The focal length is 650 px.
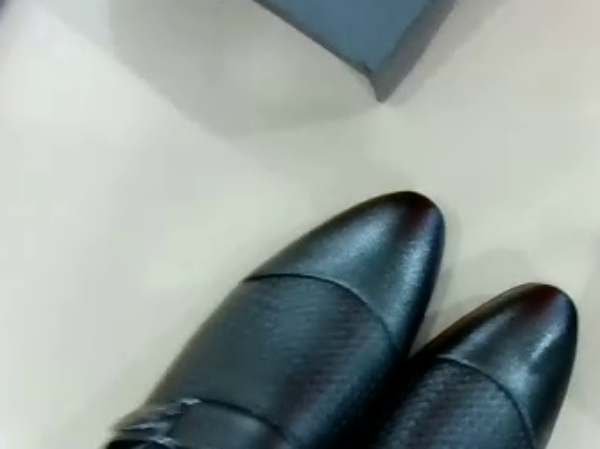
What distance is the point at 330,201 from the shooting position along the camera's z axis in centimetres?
33.8

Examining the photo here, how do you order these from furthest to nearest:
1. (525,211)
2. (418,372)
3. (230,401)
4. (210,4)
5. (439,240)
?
(210,4) > (525,211) > (439,240) > (418,372) > (230,401)

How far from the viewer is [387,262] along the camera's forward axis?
284mm

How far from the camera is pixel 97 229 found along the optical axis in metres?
0.34

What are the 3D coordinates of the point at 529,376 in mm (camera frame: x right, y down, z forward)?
(101, 67, 269)

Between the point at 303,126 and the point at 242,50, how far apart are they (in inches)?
2.31

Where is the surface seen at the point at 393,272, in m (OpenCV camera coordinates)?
(0.041, 0.021, 0.283)

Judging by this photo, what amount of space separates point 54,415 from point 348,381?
0.535 ft

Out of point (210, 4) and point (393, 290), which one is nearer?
point (393, 290)

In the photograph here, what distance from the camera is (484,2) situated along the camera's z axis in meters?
0.37

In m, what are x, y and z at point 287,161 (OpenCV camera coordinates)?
(-0.007, -0.033, 0.344)

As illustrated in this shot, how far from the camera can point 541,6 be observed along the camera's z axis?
1.209 feet

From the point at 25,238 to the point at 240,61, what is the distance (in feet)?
0.50

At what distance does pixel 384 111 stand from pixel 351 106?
0.058 feet

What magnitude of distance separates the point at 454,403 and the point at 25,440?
0.22 m

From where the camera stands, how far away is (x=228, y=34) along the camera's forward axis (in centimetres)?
36.4

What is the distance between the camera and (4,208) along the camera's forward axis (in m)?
0.34

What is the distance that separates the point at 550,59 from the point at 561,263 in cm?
12.5

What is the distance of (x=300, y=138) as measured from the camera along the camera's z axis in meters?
0.35

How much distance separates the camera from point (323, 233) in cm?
29.9

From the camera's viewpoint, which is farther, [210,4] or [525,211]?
[210,4]

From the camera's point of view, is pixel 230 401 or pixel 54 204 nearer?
pixel 230 401

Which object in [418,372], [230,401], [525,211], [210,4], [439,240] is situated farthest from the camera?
[210,4]
